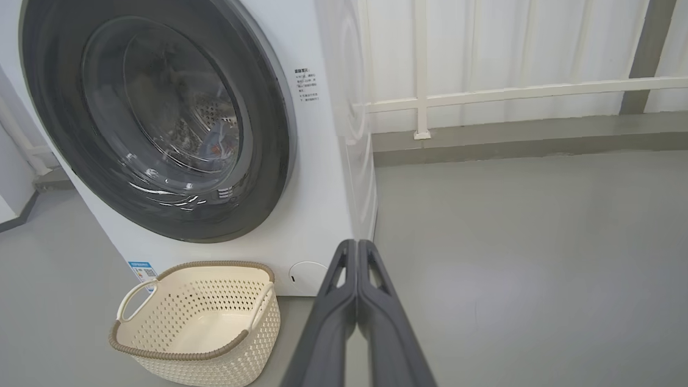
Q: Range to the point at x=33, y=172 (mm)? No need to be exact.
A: 1419
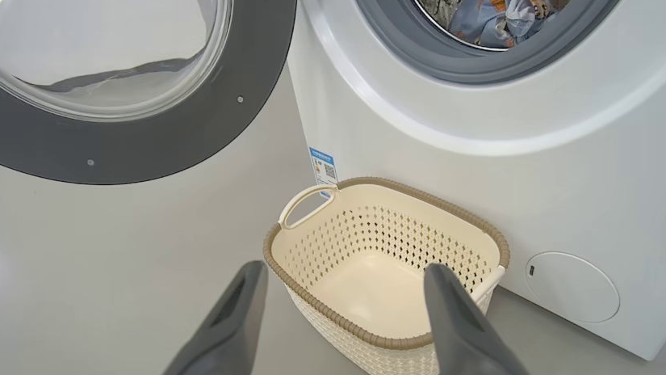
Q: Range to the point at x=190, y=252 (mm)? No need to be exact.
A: 708
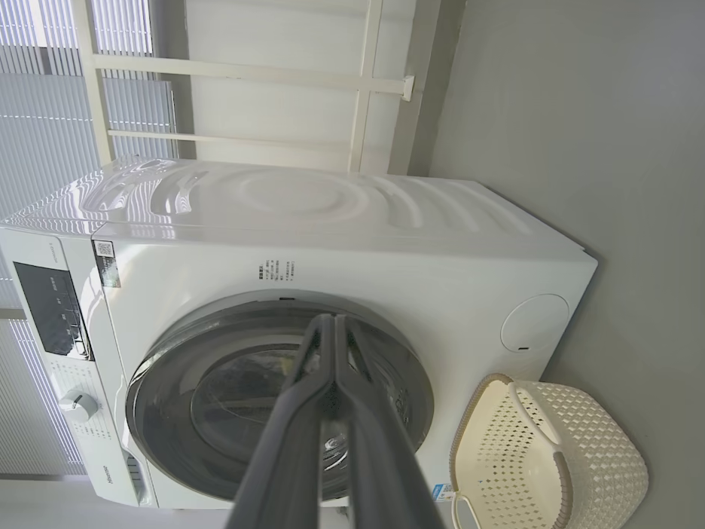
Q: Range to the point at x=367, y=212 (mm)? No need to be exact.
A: 554
